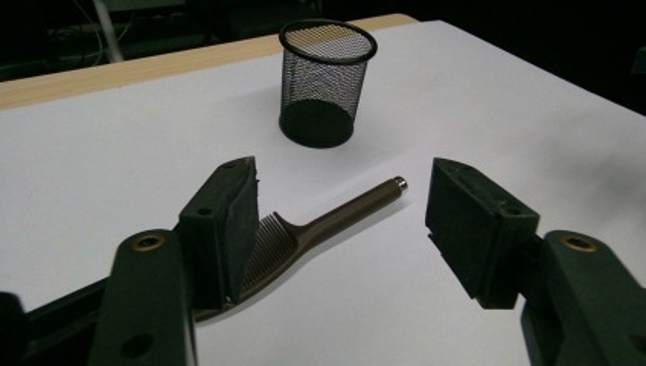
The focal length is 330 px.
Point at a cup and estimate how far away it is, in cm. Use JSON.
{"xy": [331, 48], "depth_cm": 33.7}
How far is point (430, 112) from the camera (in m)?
0.418
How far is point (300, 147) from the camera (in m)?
0.341
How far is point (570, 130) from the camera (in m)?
0.430
